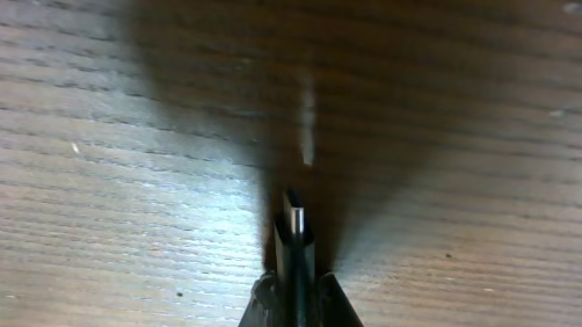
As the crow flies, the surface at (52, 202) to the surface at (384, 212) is 2.6 inches.
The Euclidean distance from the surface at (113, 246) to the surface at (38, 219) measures 0.6 inches.
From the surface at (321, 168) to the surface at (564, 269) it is 2.7 inches.
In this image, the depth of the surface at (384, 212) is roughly 3.0 inches.
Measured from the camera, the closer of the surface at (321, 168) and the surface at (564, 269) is the surface at (321, 168).
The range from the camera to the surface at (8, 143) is 2.5 inches.
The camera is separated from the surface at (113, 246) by 3.4 inches.
